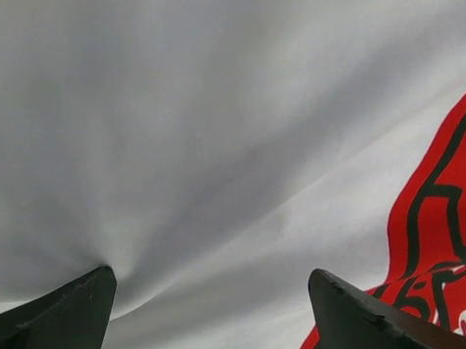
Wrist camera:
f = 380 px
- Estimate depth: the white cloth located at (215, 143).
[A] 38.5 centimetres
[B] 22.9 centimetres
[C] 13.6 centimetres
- [C] 13.6 centimetres
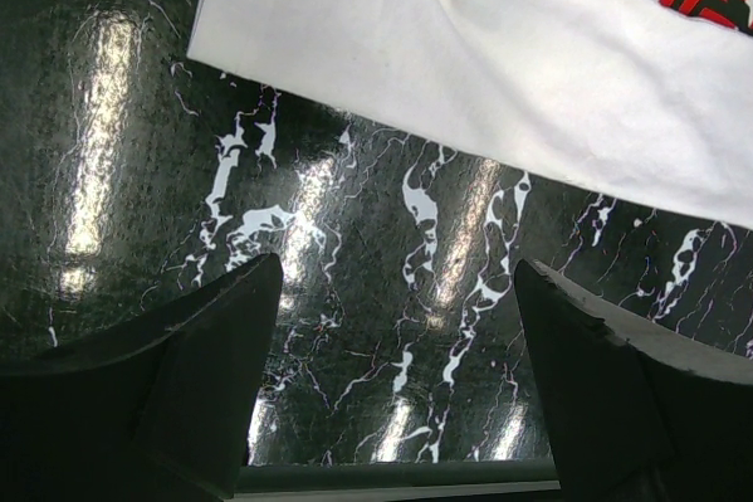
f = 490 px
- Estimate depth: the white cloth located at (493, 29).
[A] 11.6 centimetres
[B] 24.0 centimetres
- [B] 24.0 centimetres
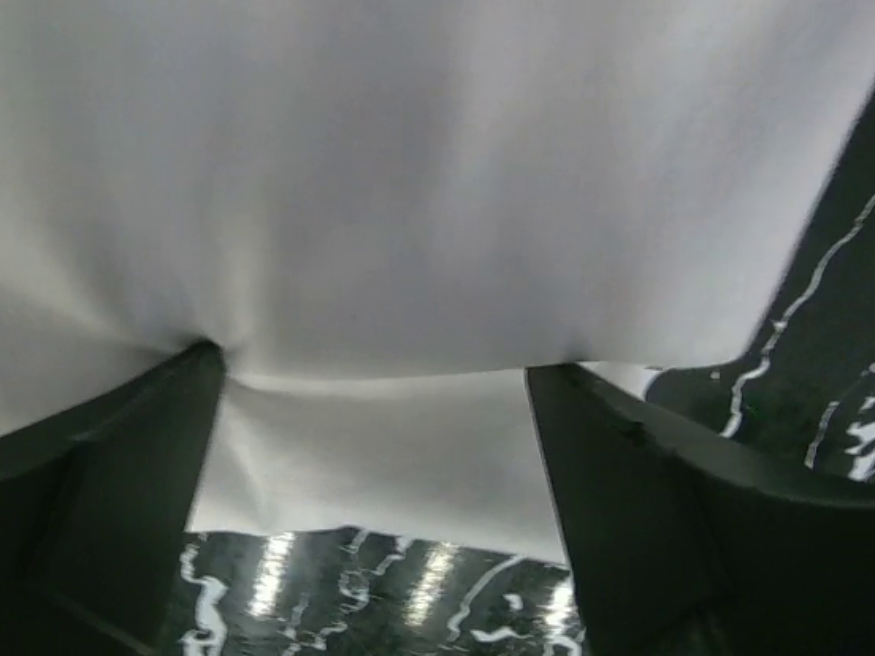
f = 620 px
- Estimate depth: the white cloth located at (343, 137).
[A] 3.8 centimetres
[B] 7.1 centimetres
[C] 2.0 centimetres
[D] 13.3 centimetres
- [D] 13.3 centimetres
